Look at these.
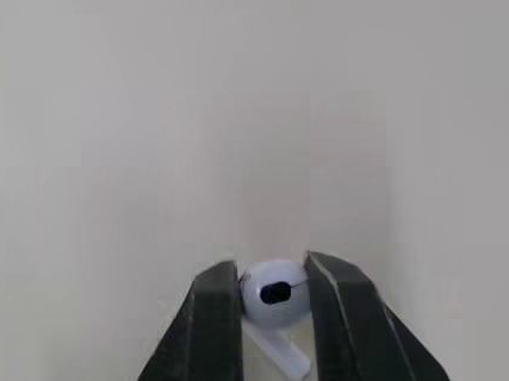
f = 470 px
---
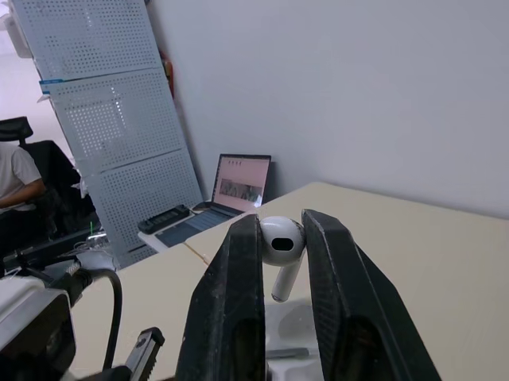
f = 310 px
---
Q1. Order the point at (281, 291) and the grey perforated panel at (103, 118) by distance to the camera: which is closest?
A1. the point at (281, 291)

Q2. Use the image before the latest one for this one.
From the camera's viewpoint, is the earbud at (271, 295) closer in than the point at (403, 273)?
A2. yep

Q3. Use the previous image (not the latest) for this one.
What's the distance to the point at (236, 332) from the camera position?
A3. 6.9 centimeters

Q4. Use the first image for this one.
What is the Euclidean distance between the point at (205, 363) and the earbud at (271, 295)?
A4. 3.1 centimeters

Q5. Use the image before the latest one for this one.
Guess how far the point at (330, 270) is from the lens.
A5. 8.3 centimeters

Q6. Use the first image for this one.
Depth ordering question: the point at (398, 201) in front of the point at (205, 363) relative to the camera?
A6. nope

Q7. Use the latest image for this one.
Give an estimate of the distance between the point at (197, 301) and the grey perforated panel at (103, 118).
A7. 146.9 centimeters

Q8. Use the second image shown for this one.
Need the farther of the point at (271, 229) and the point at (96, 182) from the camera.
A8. the point at (96, 182)

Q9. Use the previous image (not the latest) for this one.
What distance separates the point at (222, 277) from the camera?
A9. 8.2 centimeters

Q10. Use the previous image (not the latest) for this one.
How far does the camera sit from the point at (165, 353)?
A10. 6.8 centimeters

